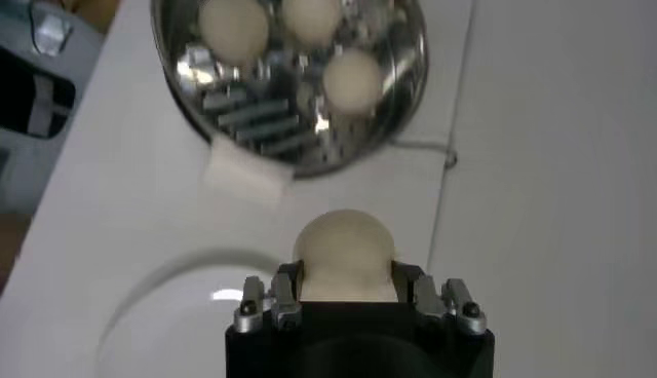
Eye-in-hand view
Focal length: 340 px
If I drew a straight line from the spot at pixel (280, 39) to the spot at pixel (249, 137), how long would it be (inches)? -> 5.1 in
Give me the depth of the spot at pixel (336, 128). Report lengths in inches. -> 16.6 in
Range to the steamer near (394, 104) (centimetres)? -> 39.9 cm
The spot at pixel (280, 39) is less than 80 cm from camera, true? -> yes
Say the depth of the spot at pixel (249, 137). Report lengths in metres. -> 0.388 m
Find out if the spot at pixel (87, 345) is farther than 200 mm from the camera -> yes
